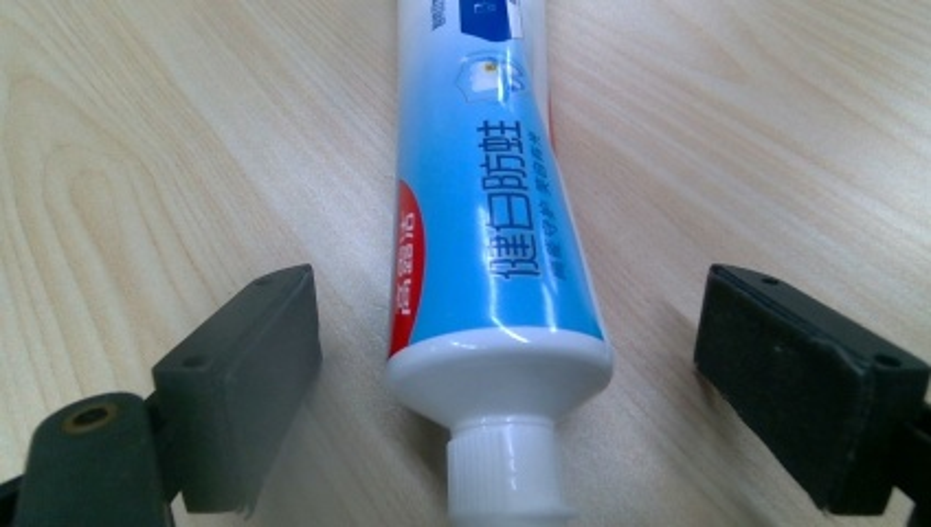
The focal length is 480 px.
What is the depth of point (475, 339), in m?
0.071
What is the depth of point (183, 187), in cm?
12.7
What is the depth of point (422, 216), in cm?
8.6
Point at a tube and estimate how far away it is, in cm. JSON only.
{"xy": [501, 356], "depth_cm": 7.0}
